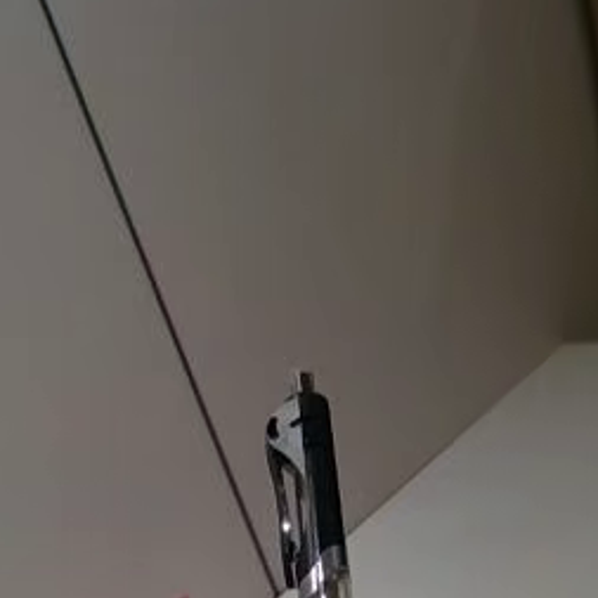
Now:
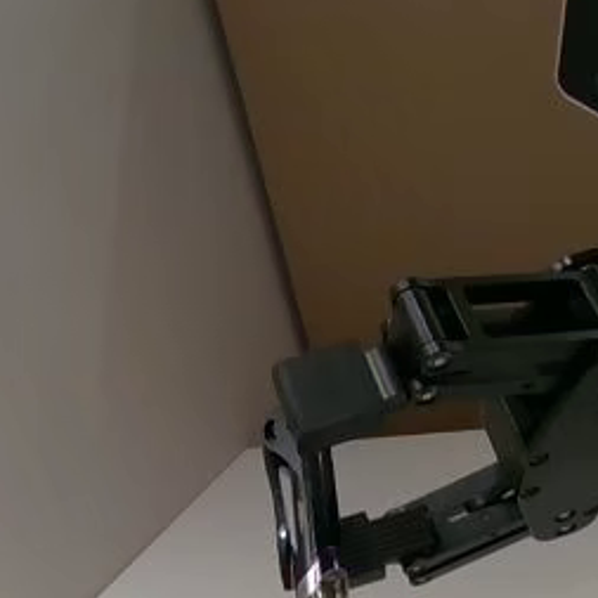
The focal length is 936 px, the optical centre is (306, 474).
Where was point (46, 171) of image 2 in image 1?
[429, 2]
